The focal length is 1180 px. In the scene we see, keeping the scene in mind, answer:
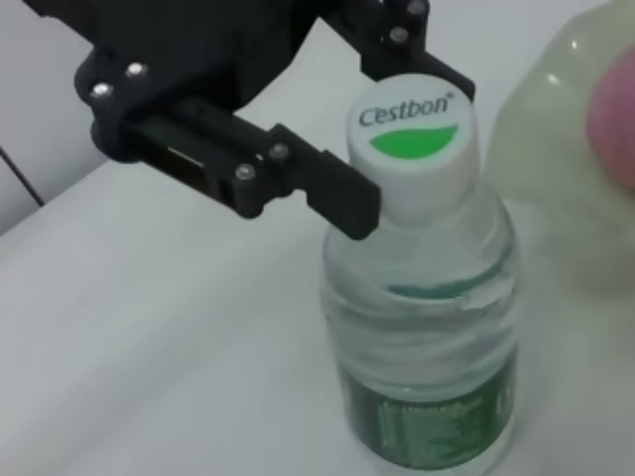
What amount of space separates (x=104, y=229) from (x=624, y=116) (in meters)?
0.40

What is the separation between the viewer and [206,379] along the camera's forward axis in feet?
1.85

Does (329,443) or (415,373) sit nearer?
(415,373)

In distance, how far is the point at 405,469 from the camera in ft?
1.34

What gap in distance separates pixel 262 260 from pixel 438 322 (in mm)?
297

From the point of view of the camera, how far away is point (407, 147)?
31.6 centimetres

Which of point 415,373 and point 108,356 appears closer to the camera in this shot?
point 415,373

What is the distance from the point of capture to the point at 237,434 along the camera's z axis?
20.32 inches

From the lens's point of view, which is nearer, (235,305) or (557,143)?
(557,143)

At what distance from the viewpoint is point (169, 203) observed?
0.76 m

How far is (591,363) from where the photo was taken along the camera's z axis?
438mm

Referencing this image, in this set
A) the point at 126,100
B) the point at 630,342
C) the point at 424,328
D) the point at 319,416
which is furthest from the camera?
the point at 319,416

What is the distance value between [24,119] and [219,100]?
1.907 feet

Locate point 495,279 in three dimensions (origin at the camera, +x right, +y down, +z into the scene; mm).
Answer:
(51, 12, 340)

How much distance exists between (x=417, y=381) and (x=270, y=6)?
124 millimetres

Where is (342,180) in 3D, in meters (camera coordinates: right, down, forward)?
(0.007, -0.015, 0.303)

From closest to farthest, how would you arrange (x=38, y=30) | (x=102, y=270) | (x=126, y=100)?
(x=126, y=100)
(x=102, y=270)
(x=38, y=30)

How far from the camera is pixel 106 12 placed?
12.31 inches

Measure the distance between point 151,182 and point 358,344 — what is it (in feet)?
1.53

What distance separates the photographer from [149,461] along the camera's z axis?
20.99 inches

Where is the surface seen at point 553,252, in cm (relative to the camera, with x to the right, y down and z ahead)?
(10.2, 0.6, 50.7)

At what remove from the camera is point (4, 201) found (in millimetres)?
869

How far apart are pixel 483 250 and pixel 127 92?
108 millimetres
